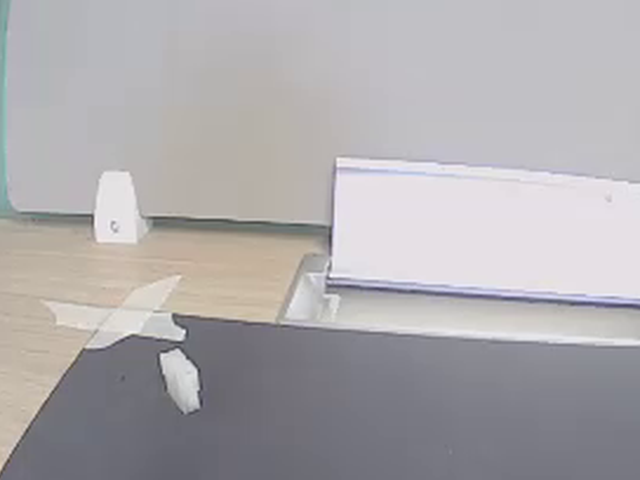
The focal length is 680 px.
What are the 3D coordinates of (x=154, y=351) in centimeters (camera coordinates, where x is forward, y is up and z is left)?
(37.8, -6.4, 10.1)

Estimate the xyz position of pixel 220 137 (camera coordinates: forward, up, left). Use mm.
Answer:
(503, 79, 79)

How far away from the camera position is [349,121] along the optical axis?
482mm

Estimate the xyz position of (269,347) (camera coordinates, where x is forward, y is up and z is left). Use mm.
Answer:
(385, -62, 30)

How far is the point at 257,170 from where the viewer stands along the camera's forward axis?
1.662 feet

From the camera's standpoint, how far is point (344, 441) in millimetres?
305

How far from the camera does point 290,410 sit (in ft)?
1.07

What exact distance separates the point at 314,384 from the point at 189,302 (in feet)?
0.42

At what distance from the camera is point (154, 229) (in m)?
0.56

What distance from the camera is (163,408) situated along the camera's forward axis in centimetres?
32.6

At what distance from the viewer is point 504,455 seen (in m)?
0.29

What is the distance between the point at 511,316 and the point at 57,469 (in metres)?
0.33

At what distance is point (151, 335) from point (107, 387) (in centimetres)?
6.0

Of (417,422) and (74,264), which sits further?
(74,264)

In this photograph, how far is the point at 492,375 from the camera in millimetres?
353

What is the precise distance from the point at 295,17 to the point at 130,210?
205mm

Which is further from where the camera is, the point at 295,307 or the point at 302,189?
the point at 302,189

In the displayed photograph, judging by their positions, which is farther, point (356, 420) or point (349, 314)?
point (349, 314)

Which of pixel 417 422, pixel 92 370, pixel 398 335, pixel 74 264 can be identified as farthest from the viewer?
pixel 74 264

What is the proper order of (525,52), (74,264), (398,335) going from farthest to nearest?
(74,264), (525,52), (398,335)

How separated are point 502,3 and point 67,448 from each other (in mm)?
400

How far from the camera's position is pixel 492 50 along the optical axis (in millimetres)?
446

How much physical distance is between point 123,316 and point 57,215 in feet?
0.76
